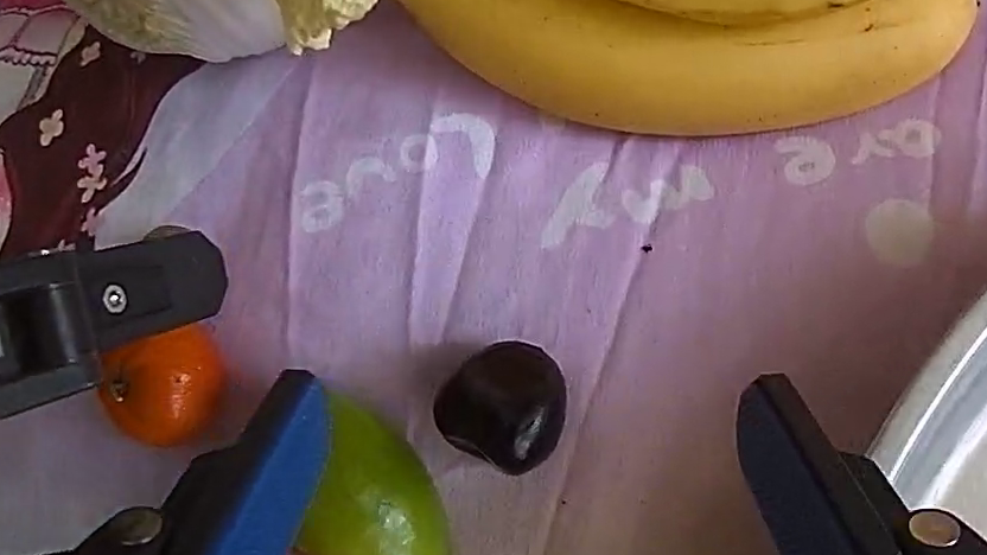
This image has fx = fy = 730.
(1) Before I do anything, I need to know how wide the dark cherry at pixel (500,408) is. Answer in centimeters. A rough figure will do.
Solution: approximately 3 cm
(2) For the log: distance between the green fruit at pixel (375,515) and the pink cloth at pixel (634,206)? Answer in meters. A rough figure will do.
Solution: approximately 0.10 m
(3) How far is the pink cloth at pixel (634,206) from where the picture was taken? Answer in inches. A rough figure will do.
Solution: approximately 7 in
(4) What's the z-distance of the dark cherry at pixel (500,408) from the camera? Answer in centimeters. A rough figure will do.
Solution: approximately 15 cm
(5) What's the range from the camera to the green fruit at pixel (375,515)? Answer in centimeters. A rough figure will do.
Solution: approximately 15 cm
